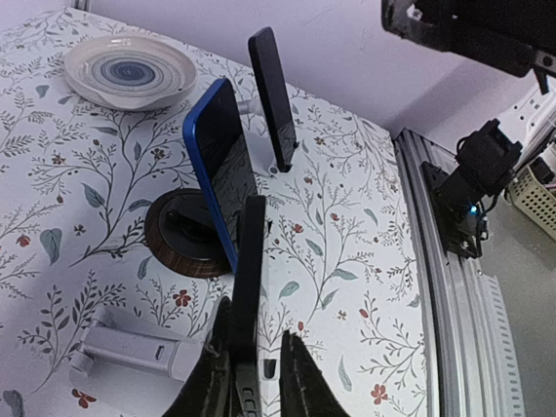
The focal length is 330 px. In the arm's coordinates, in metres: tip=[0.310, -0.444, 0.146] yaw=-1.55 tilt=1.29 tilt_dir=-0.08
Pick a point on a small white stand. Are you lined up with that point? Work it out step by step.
Small white stand: at (132, 351)
Going straight down, the gripper lands at: (187, 406)
Offset right in the picture ≈ -0.040 m
Offset up in the picture ≈ 0.019 m
Picture right, in the arm's axes = (cos(yaw), sin(yaw)) = (cos(-1.55), sin(-1.55)) = (0.021, -1.000)
Picture up, in the arm's axes = (-sin(yaw), cos(yaw)) = (1.000, 0.021)
Move = offset right × picture right + offset up × picture up = -0.040 × (0.021, -1.000) + 0.019 × (1.000, 0.021) = (0.018, 0.040) m
New position = tip + move = (0.310, -0.444) + (0.018, 0.040) = (0.328, -0.404) m
Distance to move = √(0.018² + 0.040²) = 0.044 m
Lined up (within 0.02 m)? 0.044 ≥ 0.02, so no
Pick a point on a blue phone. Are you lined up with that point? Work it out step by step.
Blue phone: at (221, 180)
Going straight down, the gripper lands at: (187, 406)
Offset right in the picture ≈ -0.007 m, after correcting for the viewing angle (in raw pixels, the point is right of the landing spot)
Offset up in the picture ≈ 0.121 m
Picture right, in the arm's axes = (cos(yaw), sin(yaw)) = (cos(-1.55), sin(-1.55)) = (0.021, -1.000)
Picture up, in the arm's axes = (-sin(yaw), cos(yaw)) = (1.000, 0.021)
Move = offset right × picture right + offset up × picture up = -0.007 × (0.021, -1.000) + 0.121 × (1.000, 0.021) = (0.121, 0.010) m
New position = tip + move = (0.310, -0.444) + (0.121, 0.010) = (0.431, -0.434) m
Distance to move = √(0.121² + 0.010²) = 0.121 m
Lined up (within 0.02 m)? 0.121 ≥ 0.02, so no
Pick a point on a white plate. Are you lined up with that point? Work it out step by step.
White plate: at (132, 68)
Going straight down, the gripper lands at: (187, 406)
Offset right in the picture ≈ -0.140 m
Offset up in the picture ≈ 0.385 m
Picture right, in the arm's axes = (cos(yaw), sin(yaw)) = (cos(-1.55), sin(-1.55)) = (0.021, -1.000)
Picture up, in the arm's axes = (-sin(yaw), cos(yaw)) = (1.000, 0.021)
Move = offset right × picture right + offset up × picture up = -0.140 × (0.021, -1.000) + 0.385 × (1.000, 0.021) = (0.382, 0.148) m
New position = tip + move = (0.310, -0.444) + (0.382, 0.148) = (0.692, -0.296) m
Distance to move = √(0.382² + 0.148²) = 0.410 m
Lined up (within 0.02 m)? 0.410 ≥ 0.02, so no
